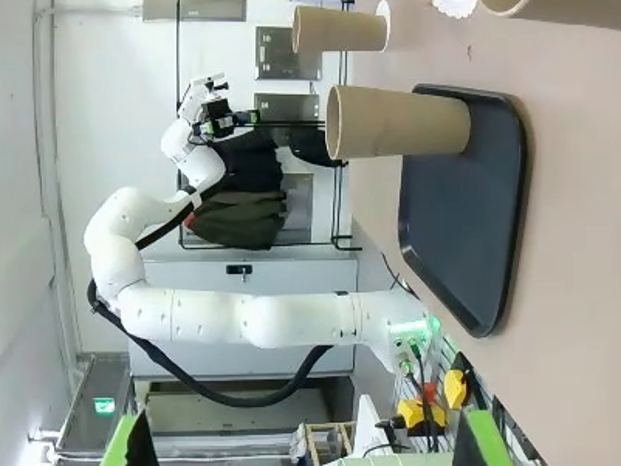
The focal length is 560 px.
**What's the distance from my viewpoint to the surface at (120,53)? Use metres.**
Around 4.030 m

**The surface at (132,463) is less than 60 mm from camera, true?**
Nope

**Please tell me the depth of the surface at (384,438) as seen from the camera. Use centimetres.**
Around 128.6 cm

